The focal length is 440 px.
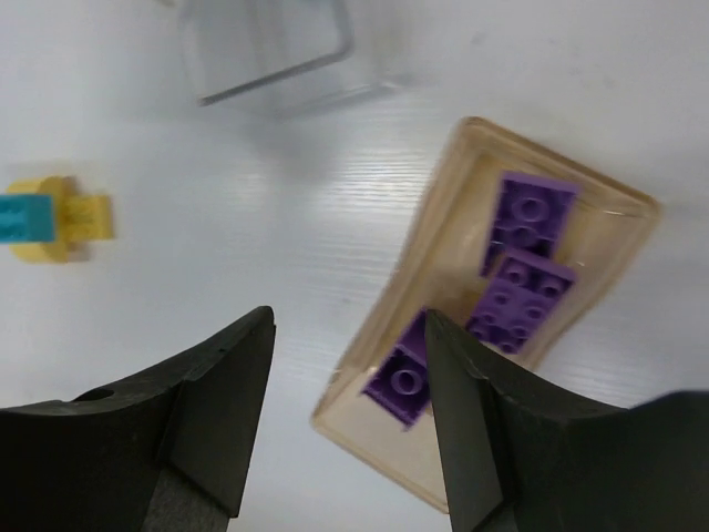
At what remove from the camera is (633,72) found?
0.20m

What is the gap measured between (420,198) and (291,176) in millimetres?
80

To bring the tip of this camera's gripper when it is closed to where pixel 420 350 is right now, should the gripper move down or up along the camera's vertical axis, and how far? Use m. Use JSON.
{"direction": "down", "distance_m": 0.024}

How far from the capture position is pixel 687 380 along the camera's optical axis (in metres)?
0.22

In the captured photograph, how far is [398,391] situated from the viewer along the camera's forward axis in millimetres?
214

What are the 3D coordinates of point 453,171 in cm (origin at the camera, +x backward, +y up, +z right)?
(-23.4, 4.9, 4.8)

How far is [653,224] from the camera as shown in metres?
0.21

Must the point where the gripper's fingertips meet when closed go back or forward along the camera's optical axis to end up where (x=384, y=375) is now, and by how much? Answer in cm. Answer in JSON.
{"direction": "forward", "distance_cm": 6.7}

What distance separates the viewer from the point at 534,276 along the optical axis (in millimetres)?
197

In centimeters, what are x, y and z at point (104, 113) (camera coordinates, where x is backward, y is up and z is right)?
(-29.8, 10.3, -18.0)

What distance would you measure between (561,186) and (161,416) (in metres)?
0.17

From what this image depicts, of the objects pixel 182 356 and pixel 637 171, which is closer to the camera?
pixel 182 356

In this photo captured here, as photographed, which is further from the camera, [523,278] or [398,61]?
[398,61]

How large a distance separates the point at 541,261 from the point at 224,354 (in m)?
0.14

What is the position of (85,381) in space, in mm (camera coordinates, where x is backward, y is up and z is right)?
(-345, -95, -223)

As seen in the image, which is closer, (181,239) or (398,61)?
(398,61)

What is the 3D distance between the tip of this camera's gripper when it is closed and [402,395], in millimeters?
82

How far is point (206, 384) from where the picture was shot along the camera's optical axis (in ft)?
0.30

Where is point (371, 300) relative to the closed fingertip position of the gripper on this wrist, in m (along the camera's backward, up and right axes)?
(-0.111, -0.004, 0.010)

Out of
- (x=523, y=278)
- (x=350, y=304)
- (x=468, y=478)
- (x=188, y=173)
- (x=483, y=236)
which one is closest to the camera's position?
(x=468, y=478)

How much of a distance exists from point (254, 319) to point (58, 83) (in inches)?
11.55

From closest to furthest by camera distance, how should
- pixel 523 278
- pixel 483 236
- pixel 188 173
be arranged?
pixel 523 278 → pixel 483 236 → pixel 188 173

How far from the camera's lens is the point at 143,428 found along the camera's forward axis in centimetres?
6.6

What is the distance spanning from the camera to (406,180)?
243 mm

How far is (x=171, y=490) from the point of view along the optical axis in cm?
7.5

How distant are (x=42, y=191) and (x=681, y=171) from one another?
381 millimetres

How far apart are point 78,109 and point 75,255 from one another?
0.350ft
